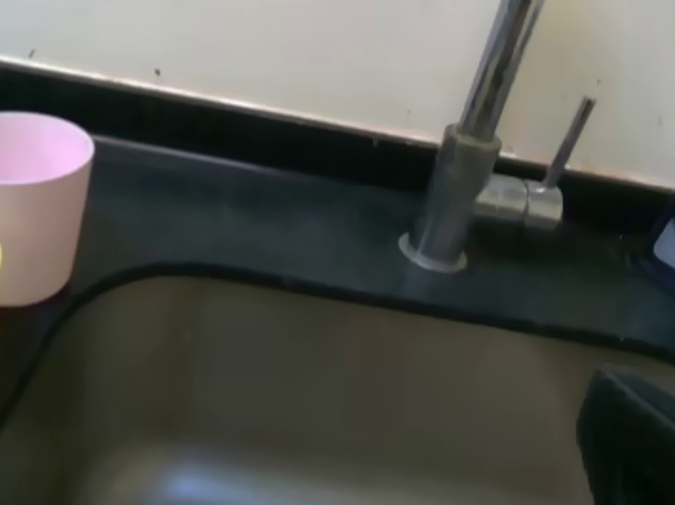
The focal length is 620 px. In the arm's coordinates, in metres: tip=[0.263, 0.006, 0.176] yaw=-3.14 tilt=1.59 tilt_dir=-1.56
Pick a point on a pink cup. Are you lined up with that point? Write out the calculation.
Pink cup: at (8, 156)
Where the gripper would land, going straight down: below the picture
Gap right in the picture ≈ -0.138 m
Gap up in the picture ≈ 0.222 m
Picture right, in the arm's axes = (cos(yaw), sin(yaw)) = (cos(-3.14), sin(-3.14)) = (-1.000, -0.002)
Picture up, in the arm's axes = (-sin(yaw), cos(yaw)) = (0.002, -1.000)
Move = gap right × picture right + gap up × picture up = -0.138 × (-1.000, -0.002) + 0.222 × (0.002, -1.000) = (0.138, -0.222) m
Target = tip + move = (0.263, 0.006) + (0.138, -0.222) = (0.401, -0.216) m
Distance to move = √(0.138² + (-0.222)²) = 0.261 m
Lined up (within 0.02 m)? 0.261 ≥ 0.02, so no
